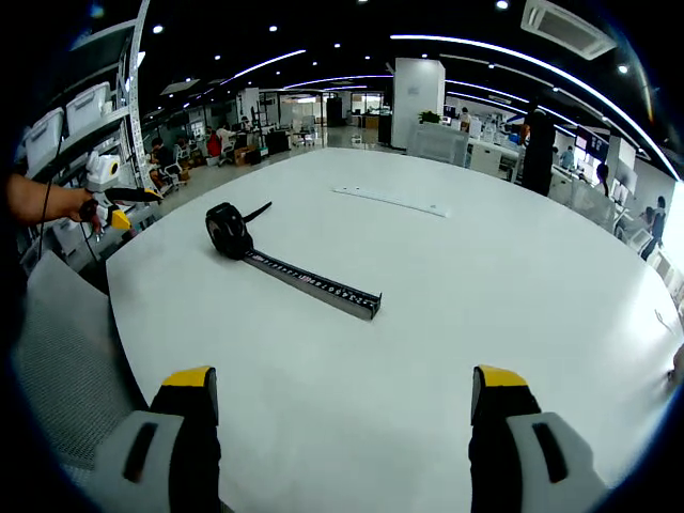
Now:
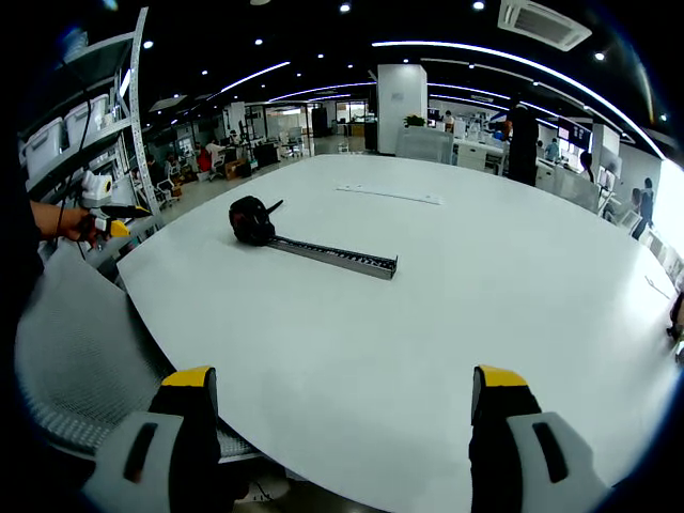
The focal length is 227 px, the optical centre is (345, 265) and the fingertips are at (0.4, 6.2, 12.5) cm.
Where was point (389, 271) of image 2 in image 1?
[370, 310]
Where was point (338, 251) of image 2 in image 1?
[315, 277]
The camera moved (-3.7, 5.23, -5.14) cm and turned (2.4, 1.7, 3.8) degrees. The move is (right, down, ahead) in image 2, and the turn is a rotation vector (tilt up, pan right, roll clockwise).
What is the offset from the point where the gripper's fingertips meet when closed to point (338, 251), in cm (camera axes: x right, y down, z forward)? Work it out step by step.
Same point in image 1: (315, 277)
Lens distortion: small
Corrected for the turn = (315, 277) rotated by (-2.4, -1.7, -3.8) degrees = (309, 289)
Disparity in y = 289 - 251 = 38 px
Pixels from centre = 289 - 265 = 24 px
Depth = (focal length * move down - pixels from centre * move ahead) / disparity = (227 * 5.23 - 24 * (-5.14)) / 38 = (1187.21 - (-123.36)) / 38 = 1310.57 / 38 = 34.5 cm
Right of the camera = (x - centre x) * depth / focal length = (338 - 345) * 34.5 / 227 = -1.1 cm
Down from the camera = (y - centre y) * depth / focal length = (251 - 265) * 34.5 / 227 = -2.1 cm
From the fingertips = (right, down, depth) - fingertips = (-1.1, -2.1, 34.5) - (0.4, 6.2, 12.5) = (-1.5, -8.3, 22.0) cm
Is that point where the fingertips would close? no
